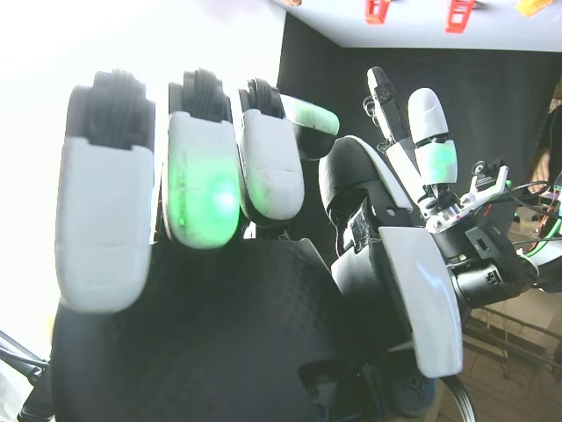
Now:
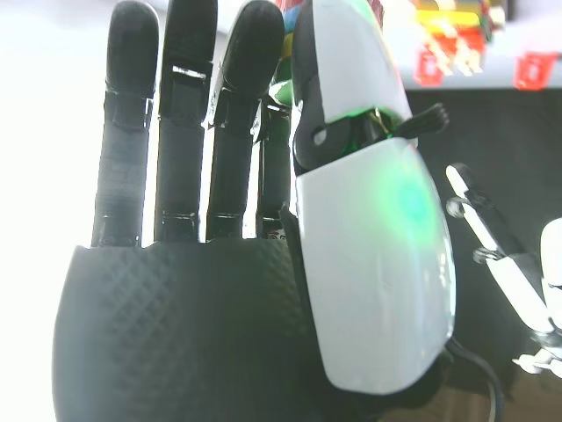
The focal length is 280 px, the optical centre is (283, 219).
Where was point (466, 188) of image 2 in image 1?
[376, 85]
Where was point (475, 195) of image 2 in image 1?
[382, 91]
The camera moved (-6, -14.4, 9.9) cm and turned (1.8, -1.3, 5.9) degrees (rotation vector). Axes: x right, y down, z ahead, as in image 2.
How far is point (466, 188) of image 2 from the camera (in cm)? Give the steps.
Same point in image 1: (376, 85)
Lens distortion: small
Corrected for the turn = (376, 85) rotated by (-1.8, 1.3, -5.9) degrees = (368, 86)
Shift in y = 86 - 188 = -102 px
Pixels from centre = 86 - 219 = -133 px
Depth = (focal length * move down - pixels from centre * move ahead) / shift = (280 * (-14.4) - (-133) * 9.9) / (-102) = (-4032 - (-1316.7)) / (-102) = -2715.3 / (-102) = 26.6 cm
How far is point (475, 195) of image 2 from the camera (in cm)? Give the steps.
Same point in image 1: (382, 91)
Lens distortion: small
Corrected for the turn = (382, 91) rotated by (-1.8, 1.3, -5.9) degrees = (375, 91)
Shift in y = 91 - 195 = -104 px
Pixels from centre = 91 - 219 = -128 px
Depth = (focal length * move down - pixels from centre * move ahead) / shift = (280 * (-14.4) - (-128) * 9.9) / (-104) = (-4032 - (-1267.2)) / (-104) = -2764.8 / (-104) = 26.6 cm
